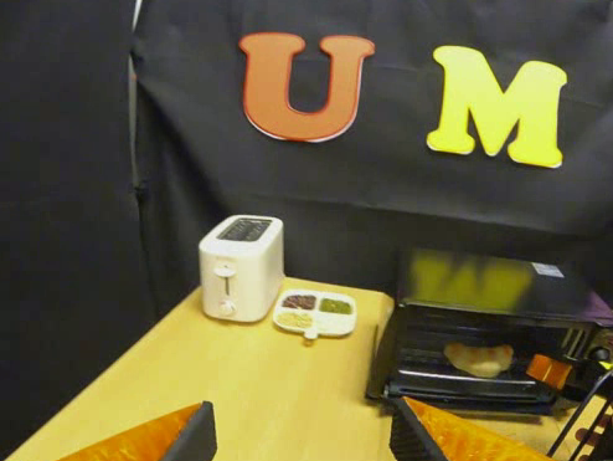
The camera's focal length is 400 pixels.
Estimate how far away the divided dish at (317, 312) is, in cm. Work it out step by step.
Physical span: about 16.5 cm
Edges: (273, 311), (356, 319)
Span in pixels = sqrt((356 - 273)^2 + (319 - 311)^2) = 83 px
Depth = focal length * physical span / span in pixels = 400 * 16.5 / 83 = 79.5 cm
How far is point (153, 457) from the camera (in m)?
0.096
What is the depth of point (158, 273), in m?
1.048
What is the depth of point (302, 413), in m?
0.505
